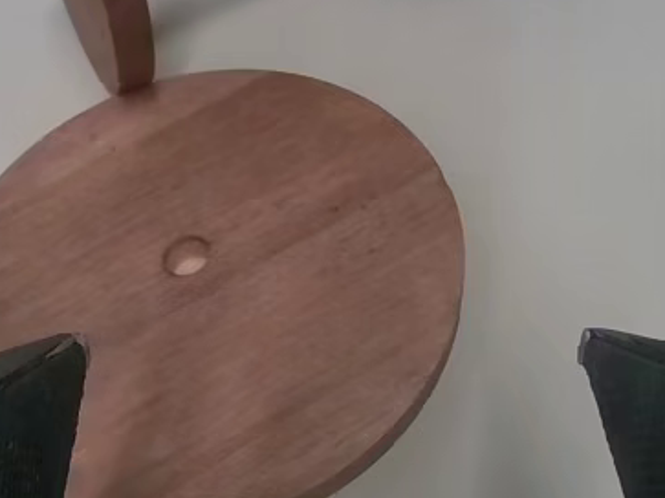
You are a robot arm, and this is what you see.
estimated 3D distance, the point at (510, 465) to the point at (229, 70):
14.0 centimeters
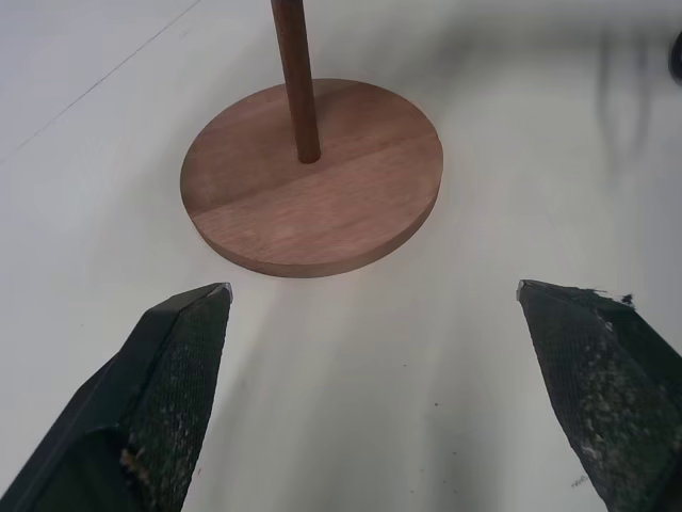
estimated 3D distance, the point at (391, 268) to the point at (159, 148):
16.2 centimeters
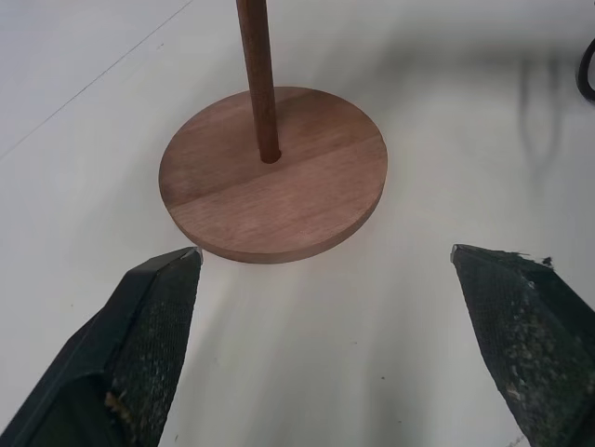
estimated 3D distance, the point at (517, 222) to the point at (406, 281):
7.3 centimeters
